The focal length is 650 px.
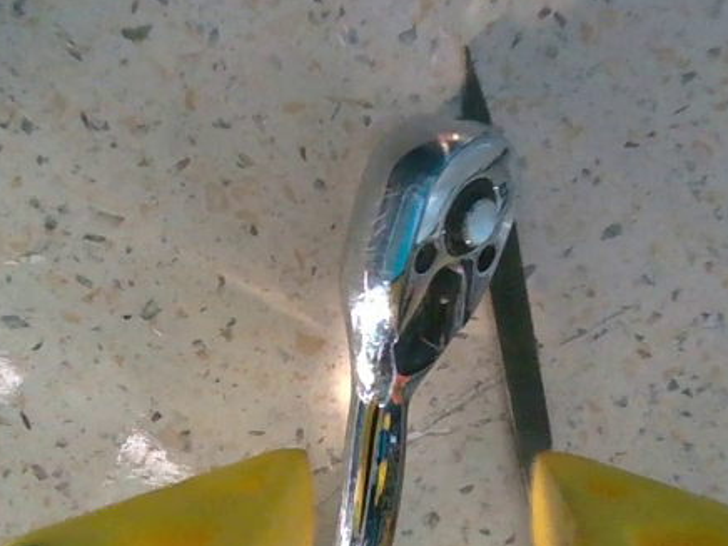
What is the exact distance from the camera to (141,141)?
10.8 centimetres

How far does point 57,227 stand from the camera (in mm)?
109

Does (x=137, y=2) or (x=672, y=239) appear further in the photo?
(x=672, y=239)

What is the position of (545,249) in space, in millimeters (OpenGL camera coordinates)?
(35, 4, -122)

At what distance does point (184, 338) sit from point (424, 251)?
0.156ft

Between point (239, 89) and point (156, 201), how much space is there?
23mm

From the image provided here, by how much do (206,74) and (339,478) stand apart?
7.7 centimetres

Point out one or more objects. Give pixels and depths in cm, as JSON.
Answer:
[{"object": "chrome ratchet", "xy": [421, 249], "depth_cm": 9.5}, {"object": "thin dark blade", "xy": [513, 333], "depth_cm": 12.3}]

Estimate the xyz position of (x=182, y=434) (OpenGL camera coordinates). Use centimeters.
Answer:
(-3.2, -2.9, -12.0)

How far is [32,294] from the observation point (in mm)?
111

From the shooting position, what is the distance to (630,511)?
7.0 cm

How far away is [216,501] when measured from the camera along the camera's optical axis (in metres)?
0.076

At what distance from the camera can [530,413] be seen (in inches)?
5.00

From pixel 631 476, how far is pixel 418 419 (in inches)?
2.06

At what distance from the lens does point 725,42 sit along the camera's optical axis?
0.118m

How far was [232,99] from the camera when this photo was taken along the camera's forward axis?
0.355 ft
